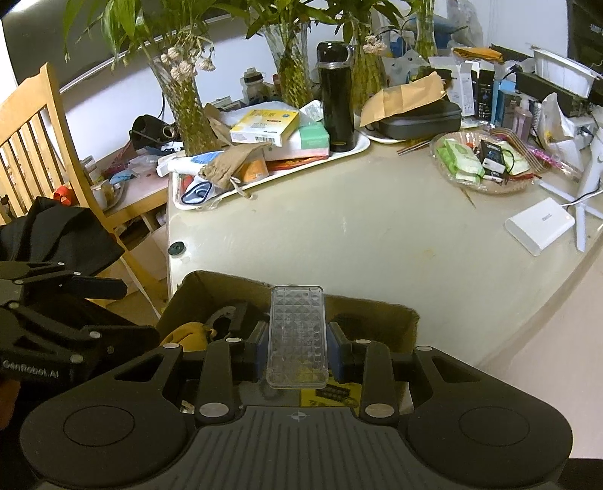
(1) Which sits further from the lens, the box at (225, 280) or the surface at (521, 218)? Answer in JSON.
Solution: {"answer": "surface at (521, 218)"}
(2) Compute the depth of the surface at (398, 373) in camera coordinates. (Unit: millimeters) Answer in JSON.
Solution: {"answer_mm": 84}
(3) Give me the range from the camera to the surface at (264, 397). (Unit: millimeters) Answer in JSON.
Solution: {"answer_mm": 223}
